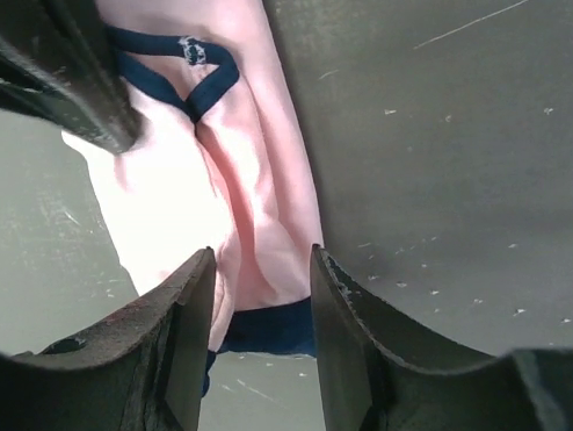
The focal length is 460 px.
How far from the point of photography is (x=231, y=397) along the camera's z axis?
220 millimetres

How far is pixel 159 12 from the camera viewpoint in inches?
5.78

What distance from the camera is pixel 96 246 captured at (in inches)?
8.11

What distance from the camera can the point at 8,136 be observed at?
0.20m

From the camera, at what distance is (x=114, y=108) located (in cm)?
14.0

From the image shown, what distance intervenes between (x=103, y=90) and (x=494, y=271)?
145 millimetres

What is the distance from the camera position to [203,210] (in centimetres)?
15.9

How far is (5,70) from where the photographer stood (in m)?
0.12

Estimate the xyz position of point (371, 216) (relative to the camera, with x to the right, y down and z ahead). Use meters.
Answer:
(0.031, 0.000, 0.168)

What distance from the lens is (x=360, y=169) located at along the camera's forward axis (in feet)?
0.53

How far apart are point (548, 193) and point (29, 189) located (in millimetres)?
211

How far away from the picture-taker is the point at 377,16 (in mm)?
142

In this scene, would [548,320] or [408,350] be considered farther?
[548,320]

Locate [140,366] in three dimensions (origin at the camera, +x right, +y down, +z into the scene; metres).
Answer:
(-0.021, 0.022, 0.065)

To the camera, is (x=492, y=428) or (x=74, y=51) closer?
(x=492, y=428)

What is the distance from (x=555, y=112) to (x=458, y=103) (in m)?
0.03

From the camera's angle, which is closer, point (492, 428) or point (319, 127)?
point (492, 428)

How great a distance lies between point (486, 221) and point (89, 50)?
0.14 m

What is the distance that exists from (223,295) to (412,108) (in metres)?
0.09

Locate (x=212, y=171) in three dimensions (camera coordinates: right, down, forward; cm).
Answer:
(-2.5, -1.5, 15.2)

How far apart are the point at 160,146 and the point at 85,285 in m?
0.10

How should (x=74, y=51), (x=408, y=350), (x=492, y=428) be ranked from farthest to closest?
1. (x=74, y=51)
2. (x=408, y=350)
3. (x=492, y=428)

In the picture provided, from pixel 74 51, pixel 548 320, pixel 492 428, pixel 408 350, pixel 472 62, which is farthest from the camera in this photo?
pixel 548 320
